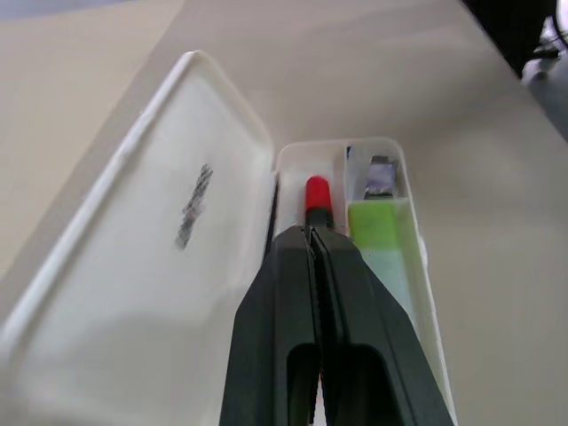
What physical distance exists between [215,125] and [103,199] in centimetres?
9.5

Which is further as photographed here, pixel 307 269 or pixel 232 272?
pixel 232 272

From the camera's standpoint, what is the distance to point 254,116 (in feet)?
0.805

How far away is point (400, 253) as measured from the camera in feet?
0.626

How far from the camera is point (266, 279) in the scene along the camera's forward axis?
0.237 ft

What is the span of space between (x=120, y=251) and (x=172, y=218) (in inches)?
1.24

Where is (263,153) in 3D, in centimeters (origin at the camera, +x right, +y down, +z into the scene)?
(-1.4, -4.3, 24.3)

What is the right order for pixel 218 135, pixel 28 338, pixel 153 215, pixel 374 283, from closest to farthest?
pixel 374 283
pixel 28 338
pixel 153 215
pixel 218 135

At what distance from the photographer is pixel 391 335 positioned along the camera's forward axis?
0.062 meters

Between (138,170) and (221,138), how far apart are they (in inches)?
2.84

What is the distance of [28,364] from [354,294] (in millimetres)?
88

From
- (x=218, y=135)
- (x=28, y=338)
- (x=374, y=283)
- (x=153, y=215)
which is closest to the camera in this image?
(x=374, y=283)

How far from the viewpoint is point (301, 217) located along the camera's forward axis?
8.68 inches

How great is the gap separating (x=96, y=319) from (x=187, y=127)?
0.105 metres

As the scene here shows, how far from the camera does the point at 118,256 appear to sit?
12.5 cm

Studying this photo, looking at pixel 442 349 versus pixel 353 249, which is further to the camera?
pixel 442 349

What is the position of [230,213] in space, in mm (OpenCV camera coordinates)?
(-29, -1, 193)

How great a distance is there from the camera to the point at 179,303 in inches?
5.65

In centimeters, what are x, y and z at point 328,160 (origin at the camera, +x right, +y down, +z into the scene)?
(3.3, -3.9, 25.0)

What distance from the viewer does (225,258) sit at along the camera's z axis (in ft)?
0.582

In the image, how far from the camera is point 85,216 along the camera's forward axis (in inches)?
4.67

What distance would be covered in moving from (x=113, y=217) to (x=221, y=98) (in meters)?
0.119

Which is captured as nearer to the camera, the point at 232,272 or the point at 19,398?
the point at 19,398
